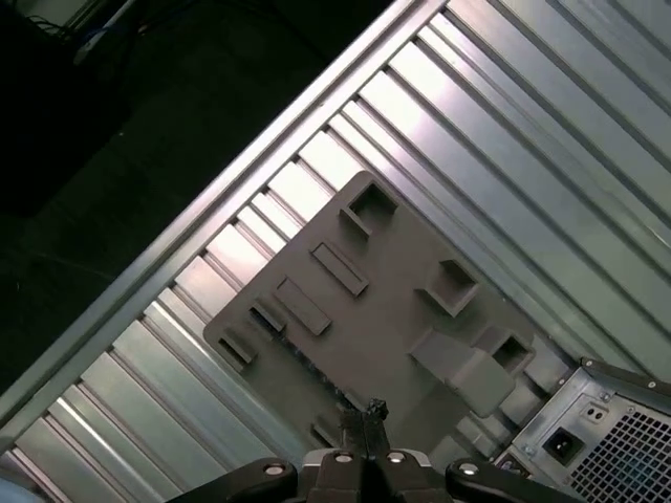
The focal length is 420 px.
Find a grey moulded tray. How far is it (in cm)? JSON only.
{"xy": [369, 308], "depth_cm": 36.5}
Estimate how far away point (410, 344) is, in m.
0.364
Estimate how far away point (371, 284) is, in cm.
36.6
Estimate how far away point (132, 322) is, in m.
0.369
